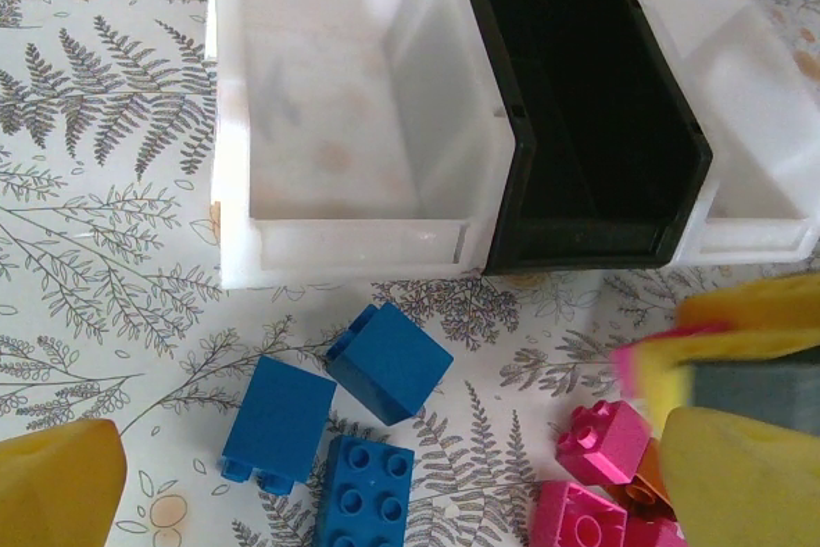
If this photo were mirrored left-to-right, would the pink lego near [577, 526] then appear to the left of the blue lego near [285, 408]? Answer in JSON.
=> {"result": "yes"}
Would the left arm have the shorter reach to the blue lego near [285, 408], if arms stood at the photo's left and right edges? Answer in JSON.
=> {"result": "yes"}
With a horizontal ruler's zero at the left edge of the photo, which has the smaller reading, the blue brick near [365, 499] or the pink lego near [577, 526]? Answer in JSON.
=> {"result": "the blue brick"}
